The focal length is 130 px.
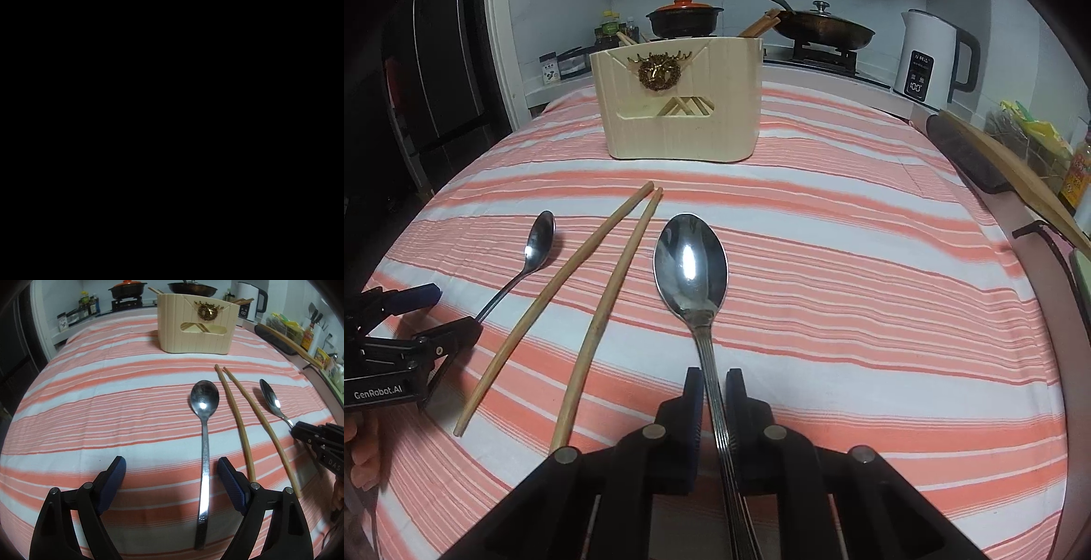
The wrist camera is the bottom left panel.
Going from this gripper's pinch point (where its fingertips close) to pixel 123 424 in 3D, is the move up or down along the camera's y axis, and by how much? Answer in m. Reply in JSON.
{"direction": "up", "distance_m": 0.032}

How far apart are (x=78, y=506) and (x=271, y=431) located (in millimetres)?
192

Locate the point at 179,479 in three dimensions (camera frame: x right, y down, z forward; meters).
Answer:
(0.008, 0.048, 0.103)

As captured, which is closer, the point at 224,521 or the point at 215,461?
the point at 224,521

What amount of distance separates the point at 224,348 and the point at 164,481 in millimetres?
261

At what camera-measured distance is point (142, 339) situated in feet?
0.882

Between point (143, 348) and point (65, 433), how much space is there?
0.212 meters

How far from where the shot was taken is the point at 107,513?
0.082 metres

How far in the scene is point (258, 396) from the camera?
0.164 meters

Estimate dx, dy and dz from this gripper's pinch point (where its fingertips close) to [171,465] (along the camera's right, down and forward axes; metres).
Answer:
(0.001, 0.002, -0.020)

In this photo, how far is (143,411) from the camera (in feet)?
0.470

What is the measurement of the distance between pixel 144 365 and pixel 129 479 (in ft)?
0.559

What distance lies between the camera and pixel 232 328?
186mm

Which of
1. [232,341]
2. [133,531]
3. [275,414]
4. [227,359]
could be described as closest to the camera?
[133,531]

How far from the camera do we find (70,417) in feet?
0.446

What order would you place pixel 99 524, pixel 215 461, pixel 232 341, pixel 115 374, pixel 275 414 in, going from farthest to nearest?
pixel 232 341 > pixel 115 374 > pixel 275 414 > pixel 215 461 > pixel 99 524

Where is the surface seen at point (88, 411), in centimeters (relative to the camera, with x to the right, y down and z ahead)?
(-10.3, -1.4, 14.2)

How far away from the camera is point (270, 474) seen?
100 millimetres

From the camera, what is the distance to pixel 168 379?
6.92 inches

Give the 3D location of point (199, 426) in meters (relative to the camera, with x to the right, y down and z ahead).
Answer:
(0.029, 0.004, 0.134)

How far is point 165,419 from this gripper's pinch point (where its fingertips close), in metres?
0.039

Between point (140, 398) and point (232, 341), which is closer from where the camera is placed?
point (140, 398)

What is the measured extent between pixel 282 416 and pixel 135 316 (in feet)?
1.909

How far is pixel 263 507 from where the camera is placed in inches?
1.88

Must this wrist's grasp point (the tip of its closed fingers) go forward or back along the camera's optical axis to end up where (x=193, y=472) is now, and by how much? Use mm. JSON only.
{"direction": "back", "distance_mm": 24}

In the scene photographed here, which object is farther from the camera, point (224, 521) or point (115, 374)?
point (115, 374)

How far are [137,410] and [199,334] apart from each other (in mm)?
178
